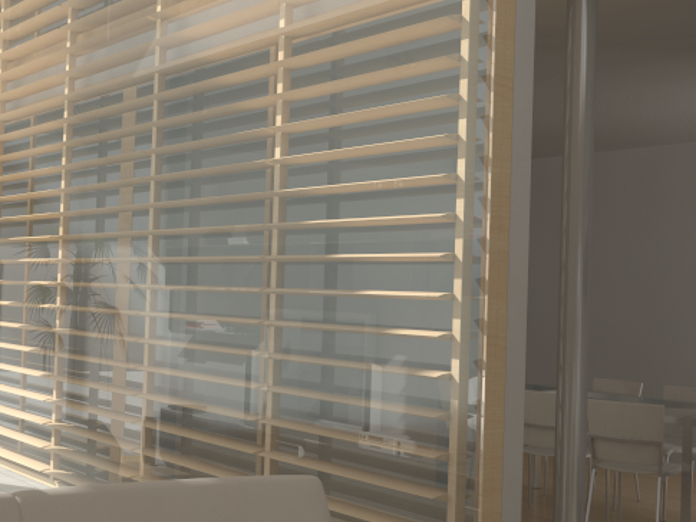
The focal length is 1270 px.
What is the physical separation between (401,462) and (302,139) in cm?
123

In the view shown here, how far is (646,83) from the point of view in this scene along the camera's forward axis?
791cm

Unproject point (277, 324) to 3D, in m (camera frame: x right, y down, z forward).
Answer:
(-0.24, 0.22, 4.36)

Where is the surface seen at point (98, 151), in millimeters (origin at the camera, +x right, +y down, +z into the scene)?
(-791, -348, 3990)

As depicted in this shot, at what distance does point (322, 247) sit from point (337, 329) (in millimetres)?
296

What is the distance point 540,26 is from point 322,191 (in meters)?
2.32

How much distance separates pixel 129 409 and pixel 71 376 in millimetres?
231

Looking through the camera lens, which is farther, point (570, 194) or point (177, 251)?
point (570, 194)

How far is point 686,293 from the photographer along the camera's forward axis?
34.9 feet

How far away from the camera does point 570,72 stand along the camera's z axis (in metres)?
5.12

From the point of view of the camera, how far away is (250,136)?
169 inches

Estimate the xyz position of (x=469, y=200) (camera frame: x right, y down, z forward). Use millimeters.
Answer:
(459, -231, 4840)

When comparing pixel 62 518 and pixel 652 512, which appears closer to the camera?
pixel 62 518

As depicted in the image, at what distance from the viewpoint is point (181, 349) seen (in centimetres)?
415

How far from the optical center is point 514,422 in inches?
195

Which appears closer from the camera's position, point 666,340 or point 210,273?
point 210,273

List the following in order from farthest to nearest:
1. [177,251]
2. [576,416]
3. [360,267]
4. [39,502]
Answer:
1. [576,416]
2. [360,267]
3. [177,251]
4. [39,502]

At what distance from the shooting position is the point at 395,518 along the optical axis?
4638 millimetres

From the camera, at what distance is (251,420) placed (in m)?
4.30

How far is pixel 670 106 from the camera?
8.79 metres

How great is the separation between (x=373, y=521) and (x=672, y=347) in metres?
6.68

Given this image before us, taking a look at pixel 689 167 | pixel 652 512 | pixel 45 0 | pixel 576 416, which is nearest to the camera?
pixel 45 0

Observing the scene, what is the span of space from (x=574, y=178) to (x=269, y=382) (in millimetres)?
1573
